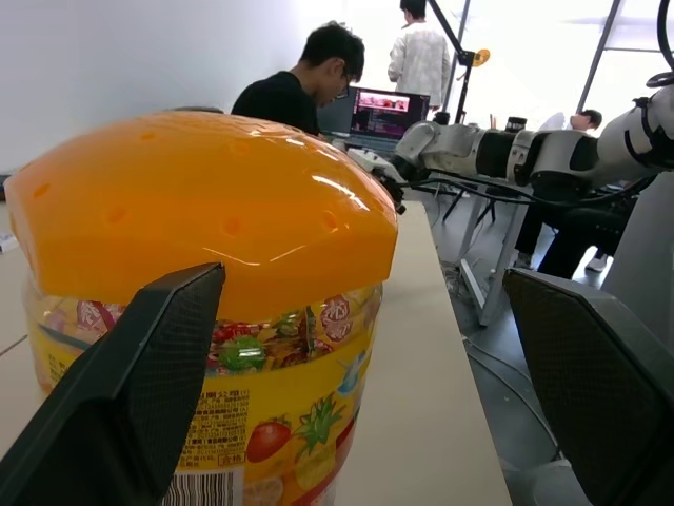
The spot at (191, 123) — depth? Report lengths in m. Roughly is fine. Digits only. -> 0.14
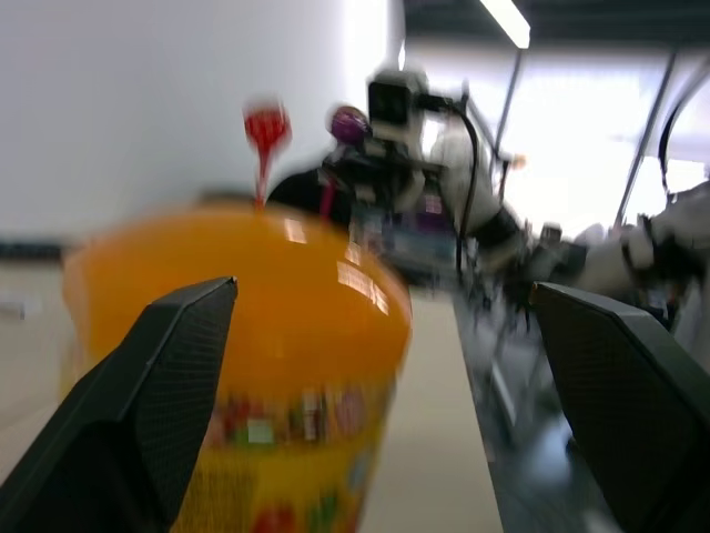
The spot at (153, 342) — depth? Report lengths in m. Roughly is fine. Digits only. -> 0.07
